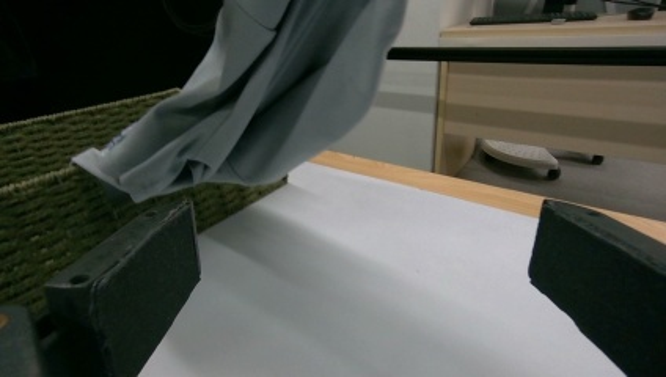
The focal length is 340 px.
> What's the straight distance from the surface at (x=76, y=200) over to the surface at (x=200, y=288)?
0.131 m.
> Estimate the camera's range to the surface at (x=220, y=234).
0.392 m.
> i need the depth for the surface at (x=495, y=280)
0.302 m.
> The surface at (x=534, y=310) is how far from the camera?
0.271 m.
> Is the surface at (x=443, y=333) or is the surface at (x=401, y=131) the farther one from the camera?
The surface at (x=401, y=131).
